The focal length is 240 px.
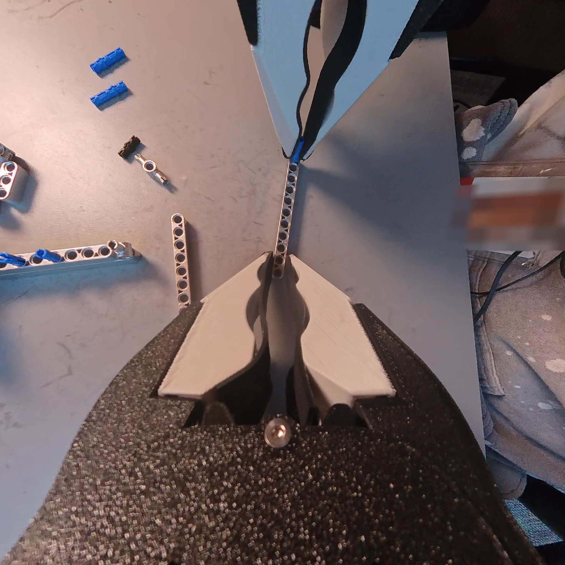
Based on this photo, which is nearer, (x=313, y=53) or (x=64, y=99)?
(x=64, y=99)

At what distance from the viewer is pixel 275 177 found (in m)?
0.16

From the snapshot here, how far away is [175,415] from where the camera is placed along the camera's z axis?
59 mm

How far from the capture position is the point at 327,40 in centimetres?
12.3

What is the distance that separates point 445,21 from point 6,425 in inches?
16.03

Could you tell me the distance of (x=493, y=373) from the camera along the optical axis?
170mm

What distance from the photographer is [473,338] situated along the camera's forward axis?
163 mm

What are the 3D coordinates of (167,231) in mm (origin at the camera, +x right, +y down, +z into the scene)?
(-72, -32, 149)

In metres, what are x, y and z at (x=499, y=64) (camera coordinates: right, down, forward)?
(0.239, -0.240, 0.261)

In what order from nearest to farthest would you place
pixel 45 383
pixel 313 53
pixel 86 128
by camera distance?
pixel 45 383
pixel 86 128
pixel 313 53

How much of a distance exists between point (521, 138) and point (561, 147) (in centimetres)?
2.7

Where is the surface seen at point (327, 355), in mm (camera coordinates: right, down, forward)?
(14, 23, 75)

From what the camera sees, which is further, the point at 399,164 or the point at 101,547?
the point at 399,164

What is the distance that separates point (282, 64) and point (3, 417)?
0.22m

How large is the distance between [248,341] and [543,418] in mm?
225

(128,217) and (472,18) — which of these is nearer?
(128,217)

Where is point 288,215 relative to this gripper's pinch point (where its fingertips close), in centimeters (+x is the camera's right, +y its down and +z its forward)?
(0.4, -3.0, 0.6)

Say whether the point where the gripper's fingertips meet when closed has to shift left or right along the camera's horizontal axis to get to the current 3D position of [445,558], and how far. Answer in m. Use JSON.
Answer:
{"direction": "right", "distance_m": 0.025}

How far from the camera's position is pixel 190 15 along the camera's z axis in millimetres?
173

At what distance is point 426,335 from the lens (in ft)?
0.53

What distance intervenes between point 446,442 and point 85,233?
0.626 feet

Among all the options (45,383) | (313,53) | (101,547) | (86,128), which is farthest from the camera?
(313,53)

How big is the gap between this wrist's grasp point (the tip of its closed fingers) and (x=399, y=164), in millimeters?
117

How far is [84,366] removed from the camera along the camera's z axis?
0.433 ft

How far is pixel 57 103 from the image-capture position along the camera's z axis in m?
0.15

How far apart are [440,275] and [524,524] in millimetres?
325

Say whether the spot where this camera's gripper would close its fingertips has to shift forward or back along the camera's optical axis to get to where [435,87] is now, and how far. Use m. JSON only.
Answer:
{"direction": "forward", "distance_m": 0.039}
